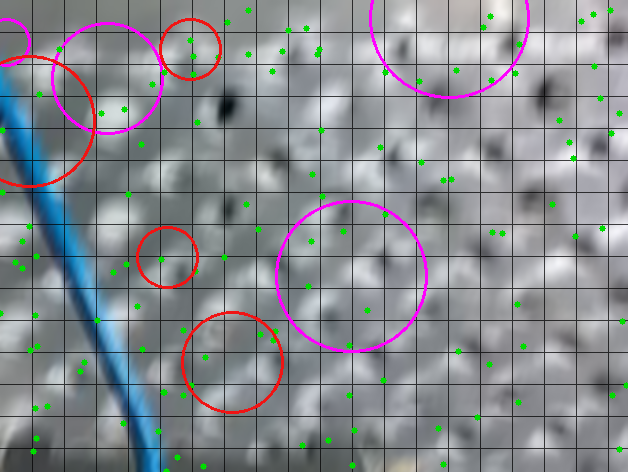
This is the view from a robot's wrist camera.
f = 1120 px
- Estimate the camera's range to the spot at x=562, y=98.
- 218 mm
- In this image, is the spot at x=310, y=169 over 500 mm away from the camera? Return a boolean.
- false
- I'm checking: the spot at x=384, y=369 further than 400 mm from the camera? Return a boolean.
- false
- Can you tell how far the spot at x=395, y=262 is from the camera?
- 221 mm
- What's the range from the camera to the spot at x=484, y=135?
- 217 mm
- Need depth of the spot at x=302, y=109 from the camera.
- 208 mm
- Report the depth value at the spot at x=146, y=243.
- 209 mm
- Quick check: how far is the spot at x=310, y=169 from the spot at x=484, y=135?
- 33 mm
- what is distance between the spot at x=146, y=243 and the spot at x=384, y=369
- 55 mm
